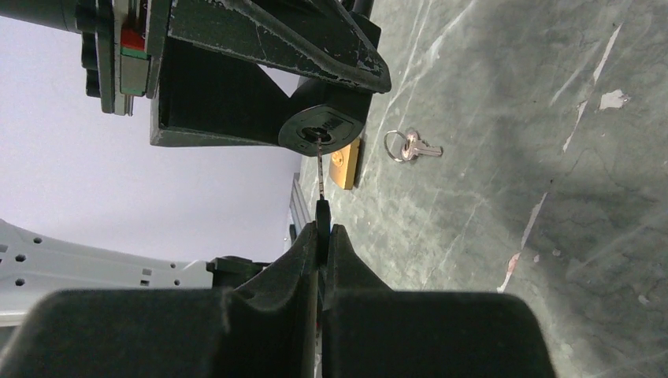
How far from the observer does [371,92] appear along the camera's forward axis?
0.133 meters

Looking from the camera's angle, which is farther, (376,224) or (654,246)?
(376,224)

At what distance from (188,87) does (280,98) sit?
43mm

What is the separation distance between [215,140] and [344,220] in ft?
0.724

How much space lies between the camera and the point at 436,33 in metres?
0.210

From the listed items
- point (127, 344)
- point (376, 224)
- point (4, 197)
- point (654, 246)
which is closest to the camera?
point (127, 344)

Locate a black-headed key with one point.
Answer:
(321, 183)

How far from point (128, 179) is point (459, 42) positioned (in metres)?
0.608

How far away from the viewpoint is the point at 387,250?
25.8 cm

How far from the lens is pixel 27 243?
269 mm

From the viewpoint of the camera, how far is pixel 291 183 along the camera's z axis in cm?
68.5

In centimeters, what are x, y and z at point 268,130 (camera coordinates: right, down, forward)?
(-3.5, -2.8, 16.8)

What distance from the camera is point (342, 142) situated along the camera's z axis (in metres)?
0.152

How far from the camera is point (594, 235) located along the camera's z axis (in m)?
0.110

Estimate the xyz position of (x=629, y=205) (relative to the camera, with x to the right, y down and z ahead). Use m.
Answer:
(0.086, 0.005, 0.100)

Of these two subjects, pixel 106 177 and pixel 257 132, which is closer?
pixel 257 132

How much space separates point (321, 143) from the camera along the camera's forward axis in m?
0.159

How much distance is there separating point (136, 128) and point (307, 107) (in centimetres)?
54.8
